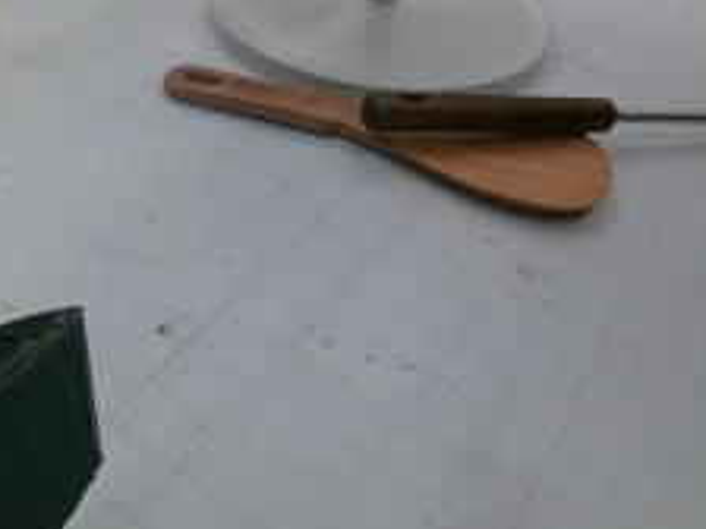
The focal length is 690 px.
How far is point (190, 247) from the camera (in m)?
0.273
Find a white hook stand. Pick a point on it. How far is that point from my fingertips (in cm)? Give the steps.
Where the fingertips would meet: pixel (415, 336), depth ≈ 11.2 cm
White hook stand: pixel (395, 14), depth ≈ 40.0 cm
Ahead = object depth - fingertip depth = 40.0 - 11.2 = 28.8 cm
Right of the fingertips ≈ 1.6 cm
Down from the fingertips ≈ -17.2 cm
Distance = sqrt(ahead^2 + right^2 + down^2) = sqrt(28.8^2 + 1.6^2 + (-17.2)^2) = 33.6 cm
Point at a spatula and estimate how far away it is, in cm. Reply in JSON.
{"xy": [546, 177], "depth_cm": 31.3}
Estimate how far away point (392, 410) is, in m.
0.229
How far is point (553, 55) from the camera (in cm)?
40.9
